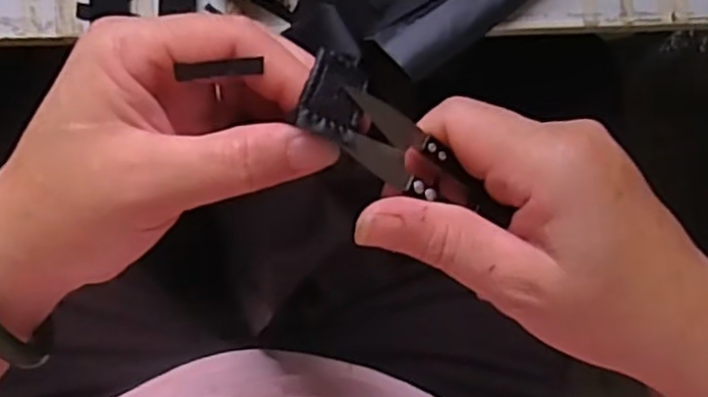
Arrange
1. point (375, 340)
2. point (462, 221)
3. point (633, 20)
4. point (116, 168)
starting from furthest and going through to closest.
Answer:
point (375, 340), point (633, 20), point (462, 221), point (116, 168)

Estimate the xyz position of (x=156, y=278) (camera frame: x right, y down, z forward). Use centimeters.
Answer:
(-14.3, 5.8, 51.4)

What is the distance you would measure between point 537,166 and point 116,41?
13.2cm

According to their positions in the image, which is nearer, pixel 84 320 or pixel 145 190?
pixel 145 190

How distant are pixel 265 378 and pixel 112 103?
236 mm

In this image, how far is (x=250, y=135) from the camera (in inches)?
8.49

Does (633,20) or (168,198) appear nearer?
(168,198)

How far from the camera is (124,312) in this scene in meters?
0.50

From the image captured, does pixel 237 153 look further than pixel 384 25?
No

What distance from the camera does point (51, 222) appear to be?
0.684 ft

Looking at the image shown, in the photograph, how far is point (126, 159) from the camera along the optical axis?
0.668 ft

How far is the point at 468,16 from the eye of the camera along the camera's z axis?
1.348 ft

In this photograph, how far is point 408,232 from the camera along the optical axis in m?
0.22

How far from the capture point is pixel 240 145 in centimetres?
21.3

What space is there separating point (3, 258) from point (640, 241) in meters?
0.19

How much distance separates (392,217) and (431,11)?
22.8cm

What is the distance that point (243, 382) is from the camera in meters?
0.40

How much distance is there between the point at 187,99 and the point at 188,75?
1.46 inches

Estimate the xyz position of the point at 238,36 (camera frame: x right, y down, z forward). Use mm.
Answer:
(-35, -49, 216)

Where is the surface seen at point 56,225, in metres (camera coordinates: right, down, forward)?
(-0.087, 0.008, 0.208)

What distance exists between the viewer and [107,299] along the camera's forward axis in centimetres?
49.8

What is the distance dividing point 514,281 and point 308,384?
212 mm

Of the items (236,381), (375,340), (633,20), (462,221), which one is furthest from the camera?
(375,340)
